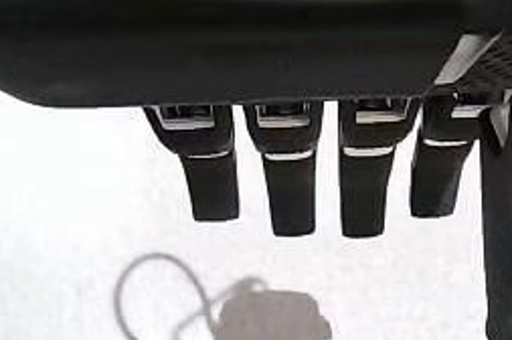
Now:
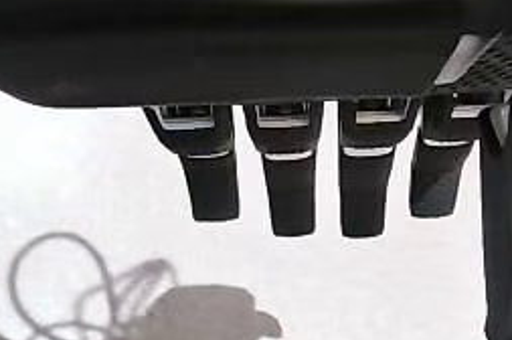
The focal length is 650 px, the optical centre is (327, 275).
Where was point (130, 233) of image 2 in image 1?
[201, 253]
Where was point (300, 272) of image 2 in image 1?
[373, 253]
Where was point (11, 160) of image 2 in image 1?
[88, 206]
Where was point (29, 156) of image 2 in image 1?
[103, 198]
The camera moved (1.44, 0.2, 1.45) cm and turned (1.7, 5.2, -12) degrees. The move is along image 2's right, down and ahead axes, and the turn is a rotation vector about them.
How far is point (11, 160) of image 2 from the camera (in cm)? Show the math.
Match in image 1: (88, 206)
Lens distortion: small
Without the rotation = (88, 206) rotated by (-1.7, -5.2, 12) degrees = (39, 167)
Shift in x = 39 - 11 = 28 px
Pixels from centre = 39 - 327 = -288 px
Depth = (focal length * move right - pixels from centre * move ahead) / shift = (650 * 1.44 - (-288) * 1.45) / 28 = (936 - (-417.6)) / 28 = 1353.6 / 28 = 48.3 cm
